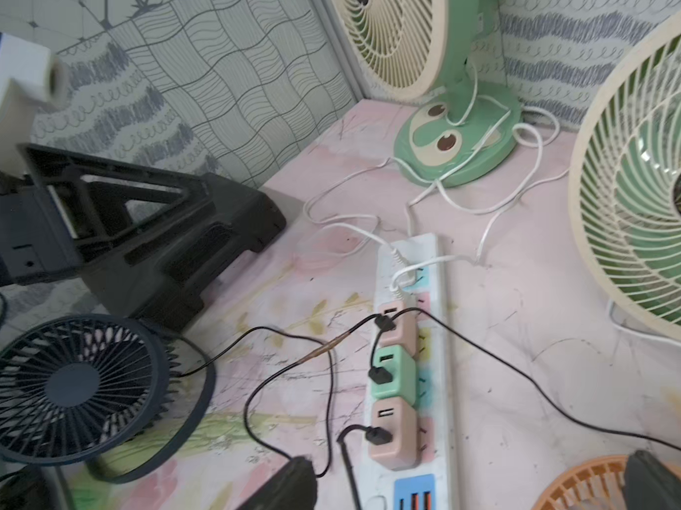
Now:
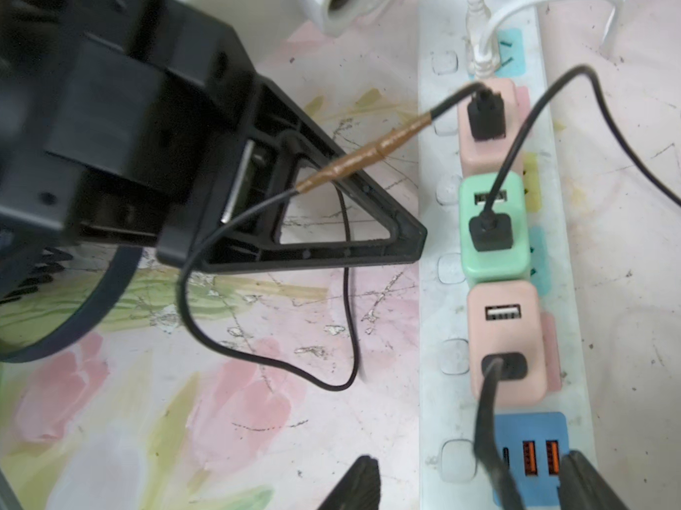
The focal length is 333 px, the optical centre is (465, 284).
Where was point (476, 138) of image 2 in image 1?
[383, 331]
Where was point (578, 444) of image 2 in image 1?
[440, 491]
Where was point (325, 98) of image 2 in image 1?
[328, 300]
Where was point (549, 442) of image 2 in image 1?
[425, 493]
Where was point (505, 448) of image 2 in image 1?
[401, 499]
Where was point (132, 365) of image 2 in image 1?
[193, 478]
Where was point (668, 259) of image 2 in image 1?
[511, 379]
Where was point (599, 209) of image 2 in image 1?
[474, 353]
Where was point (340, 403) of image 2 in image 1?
hidden
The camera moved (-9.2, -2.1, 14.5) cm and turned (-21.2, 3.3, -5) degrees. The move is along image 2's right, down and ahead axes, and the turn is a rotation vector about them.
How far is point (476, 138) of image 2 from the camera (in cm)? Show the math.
Match in image 1: (383, 331)
Lens distortion: small, but non-square pixels can throw off triangulation
Depth by eye: about 15.1 cm
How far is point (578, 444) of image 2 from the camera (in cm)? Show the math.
Match in image 1: (440, 491)
Lens distortion: small, but non-square pixels can throw off triangulation
Depth by eye: about 14.5 cm
